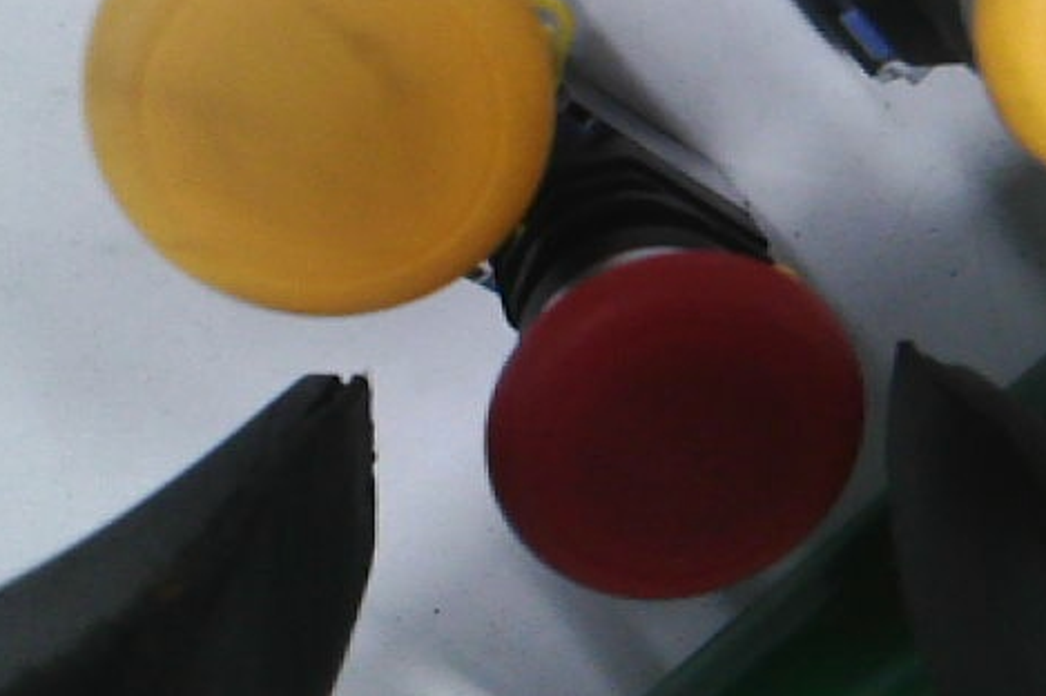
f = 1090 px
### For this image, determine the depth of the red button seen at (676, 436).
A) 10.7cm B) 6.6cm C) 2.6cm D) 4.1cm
A)

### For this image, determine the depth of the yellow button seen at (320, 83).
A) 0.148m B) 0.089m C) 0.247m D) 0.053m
B)

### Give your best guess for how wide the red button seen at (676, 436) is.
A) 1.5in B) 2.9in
A)

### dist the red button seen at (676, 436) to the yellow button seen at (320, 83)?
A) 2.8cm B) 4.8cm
B)

